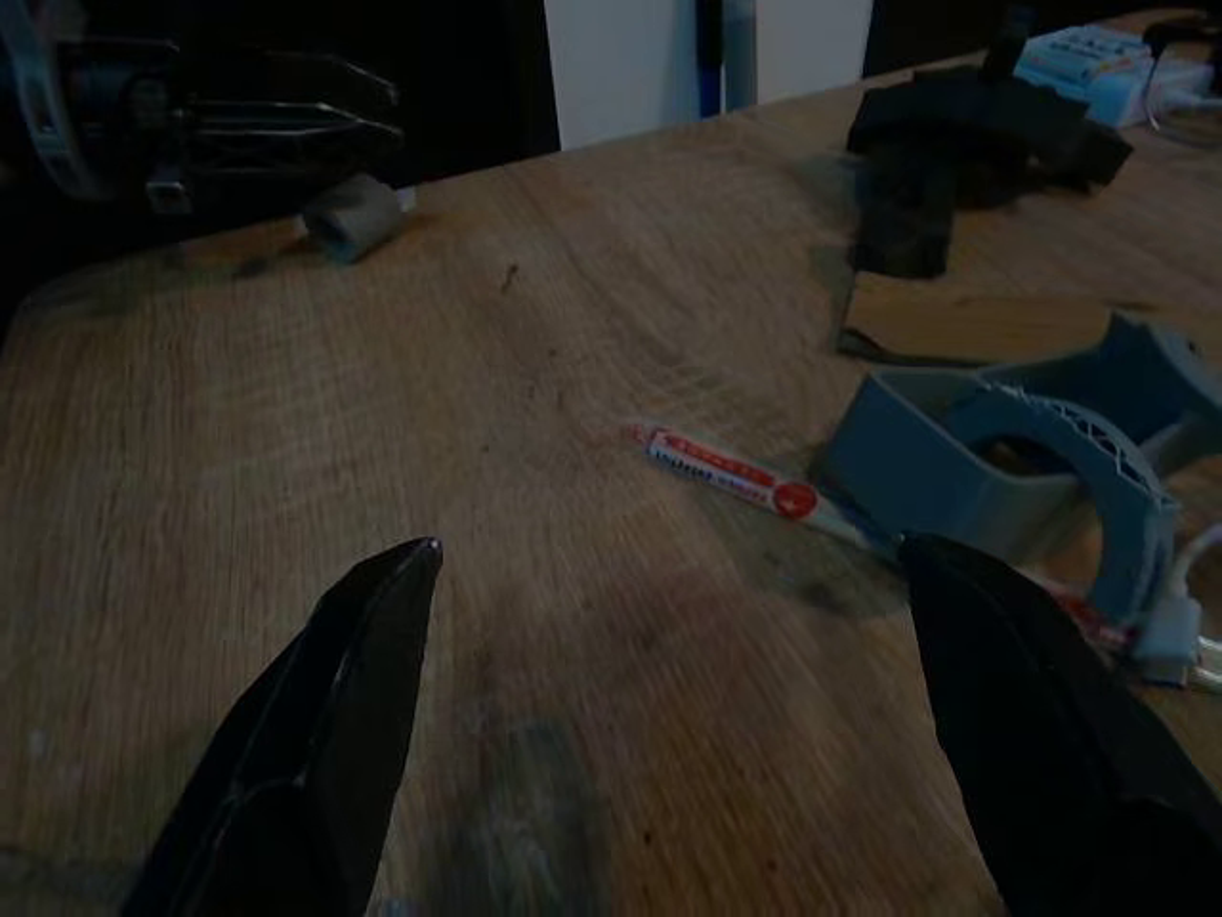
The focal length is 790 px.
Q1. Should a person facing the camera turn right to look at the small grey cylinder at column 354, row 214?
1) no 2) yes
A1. 2) yes

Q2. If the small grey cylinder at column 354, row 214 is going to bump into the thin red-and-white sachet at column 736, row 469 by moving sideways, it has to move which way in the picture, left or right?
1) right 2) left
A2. 1) right

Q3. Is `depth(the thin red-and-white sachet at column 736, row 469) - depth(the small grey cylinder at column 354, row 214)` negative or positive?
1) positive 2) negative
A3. 2) negative

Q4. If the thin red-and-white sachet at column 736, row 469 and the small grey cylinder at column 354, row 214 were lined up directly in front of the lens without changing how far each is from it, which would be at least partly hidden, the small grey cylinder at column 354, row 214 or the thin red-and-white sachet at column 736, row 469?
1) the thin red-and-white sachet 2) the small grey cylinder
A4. 2) the small grey cylinder

